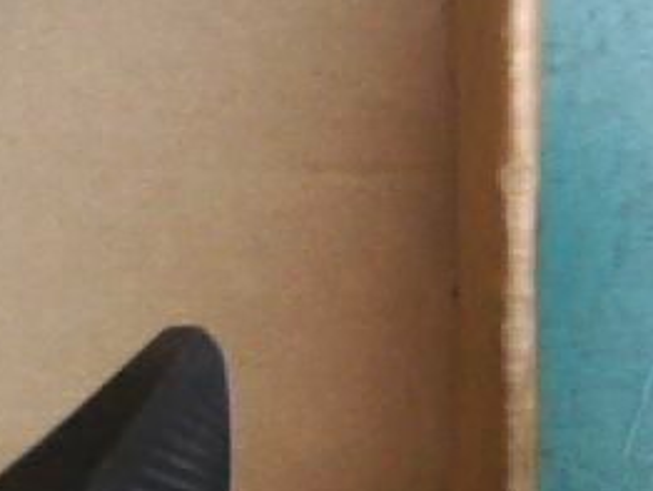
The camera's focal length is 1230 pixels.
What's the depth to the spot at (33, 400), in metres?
I'd say 0.247 metres.
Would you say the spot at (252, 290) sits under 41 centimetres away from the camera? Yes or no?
yes
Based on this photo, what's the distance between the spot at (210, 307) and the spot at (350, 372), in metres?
About 0.029 metres apart.
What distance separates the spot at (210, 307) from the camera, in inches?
The spot at (210, 307) sits about 9.5 inches away.
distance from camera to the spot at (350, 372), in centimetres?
Its depth is about 24.0 centimetres.
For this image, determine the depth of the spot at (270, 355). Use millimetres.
Maybe 241 millimetres.
